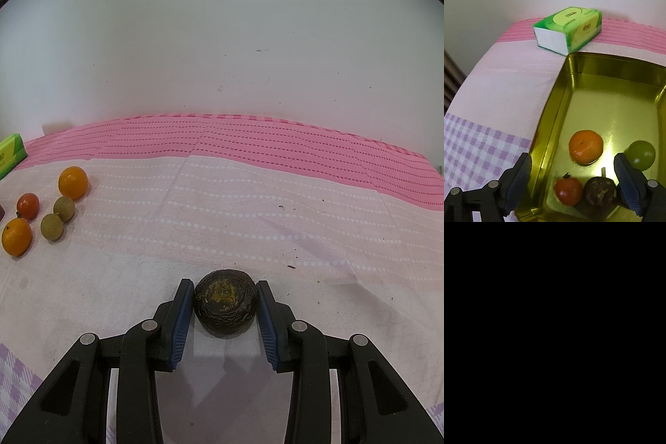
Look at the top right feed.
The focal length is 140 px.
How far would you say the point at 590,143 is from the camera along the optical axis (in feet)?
0.488

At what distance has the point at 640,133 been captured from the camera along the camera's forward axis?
6.64 inches

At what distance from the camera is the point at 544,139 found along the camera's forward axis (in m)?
0.171

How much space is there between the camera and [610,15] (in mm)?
337

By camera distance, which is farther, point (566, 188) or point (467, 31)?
point (467, 31)

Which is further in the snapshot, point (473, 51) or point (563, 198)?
point (473, 51)

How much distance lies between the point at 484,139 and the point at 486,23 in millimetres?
536

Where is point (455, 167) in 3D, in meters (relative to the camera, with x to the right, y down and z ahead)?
(-0.189, 0.099, 0.204)

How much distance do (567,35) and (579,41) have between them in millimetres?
45

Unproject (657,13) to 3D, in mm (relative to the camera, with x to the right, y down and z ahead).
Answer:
(278, -286, 258)

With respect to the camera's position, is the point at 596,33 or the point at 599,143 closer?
the point at 599,143

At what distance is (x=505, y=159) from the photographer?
0.627 feet

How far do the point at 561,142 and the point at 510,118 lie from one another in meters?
0.094

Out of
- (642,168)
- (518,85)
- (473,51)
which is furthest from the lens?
(473,51)

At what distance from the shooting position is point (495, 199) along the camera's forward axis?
6.5cm

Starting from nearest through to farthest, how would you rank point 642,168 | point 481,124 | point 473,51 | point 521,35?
1. point 642,168
2. point 481,124
3. point 521,35
4. point 473,51

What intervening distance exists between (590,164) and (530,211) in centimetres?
9.7

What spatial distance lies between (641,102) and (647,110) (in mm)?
17

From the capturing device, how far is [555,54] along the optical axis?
0.947ft

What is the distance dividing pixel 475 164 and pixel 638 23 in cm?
52.4

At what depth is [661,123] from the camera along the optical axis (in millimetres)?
168

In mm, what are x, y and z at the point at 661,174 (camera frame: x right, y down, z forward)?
(136, 82, 133)

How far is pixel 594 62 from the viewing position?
21.0 centimetres
